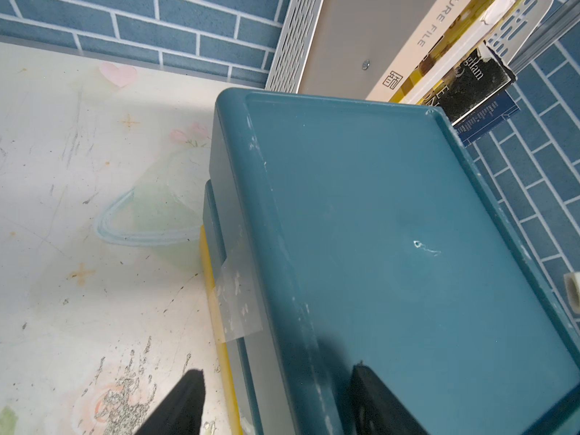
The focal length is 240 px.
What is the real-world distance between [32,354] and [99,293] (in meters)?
0.073

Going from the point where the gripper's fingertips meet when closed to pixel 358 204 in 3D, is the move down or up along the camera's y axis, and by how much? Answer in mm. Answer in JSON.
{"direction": "up", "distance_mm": 62}

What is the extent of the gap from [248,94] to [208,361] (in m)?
0.267

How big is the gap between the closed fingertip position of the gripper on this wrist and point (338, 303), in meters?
0.035

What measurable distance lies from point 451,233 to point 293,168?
0.107 meters

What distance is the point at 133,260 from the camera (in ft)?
0.941

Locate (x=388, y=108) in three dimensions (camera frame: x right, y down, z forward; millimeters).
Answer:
(72, -75, 189)

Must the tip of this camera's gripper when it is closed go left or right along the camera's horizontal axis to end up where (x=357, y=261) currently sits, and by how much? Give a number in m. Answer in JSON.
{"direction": "right", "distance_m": 0.037}

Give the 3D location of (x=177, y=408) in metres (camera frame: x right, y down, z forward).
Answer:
(-0.033, 0.052, 0.067)

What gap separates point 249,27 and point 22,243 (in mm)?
451

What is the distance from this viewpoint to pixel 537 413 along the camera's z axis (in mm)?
122

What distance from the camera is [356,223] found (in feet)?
0.424

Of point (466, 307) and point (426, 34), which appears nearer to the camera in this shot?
point (466, 307)

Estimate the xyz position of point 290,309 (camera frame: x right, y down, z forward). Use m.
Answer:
(0.000, 0.032, 0.087)

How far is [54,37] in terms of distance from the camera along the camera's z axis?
0.388m

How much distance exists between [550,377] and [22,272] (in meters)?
0.444

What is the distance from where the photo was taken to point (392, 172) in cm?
15.9

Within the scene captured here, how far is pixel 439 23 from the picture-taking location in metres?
0.202

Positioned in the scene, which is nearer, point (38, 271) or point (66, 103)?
point (38, 271)

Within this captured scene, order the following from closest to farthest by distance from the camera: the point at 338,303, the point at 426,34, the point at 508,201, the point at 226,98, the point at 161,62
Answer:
the point at 338,303 → the point at 226,98 → the point at 426,34 → the point at 161,62 → the point at 508,201

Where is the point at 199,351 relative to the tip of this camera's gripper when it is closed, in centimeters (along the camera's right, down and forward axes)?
(-10.1, 9.1, 18.0)

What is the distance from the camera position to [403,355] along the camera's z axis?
0.344 ft

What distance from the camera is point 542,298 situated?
15.8 centimetres

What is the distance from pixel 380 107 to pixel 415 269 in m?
0.114

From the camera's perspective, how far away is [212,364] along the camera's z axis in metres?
0.271

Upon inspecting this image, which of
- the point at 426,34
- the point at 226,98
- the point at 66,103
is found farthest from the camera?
the point at 66,103

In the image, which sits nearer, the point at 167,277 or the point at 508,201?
the point at 167,277
